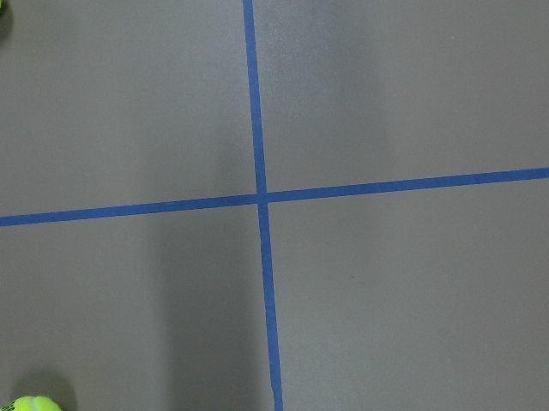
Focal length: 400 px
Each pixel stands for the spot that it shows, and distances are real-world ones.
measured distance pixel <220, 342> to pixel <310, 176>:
18.6cm
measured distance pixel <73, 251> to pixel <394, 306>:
32.5cm
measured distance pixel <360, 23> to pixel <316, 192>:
17.9cm
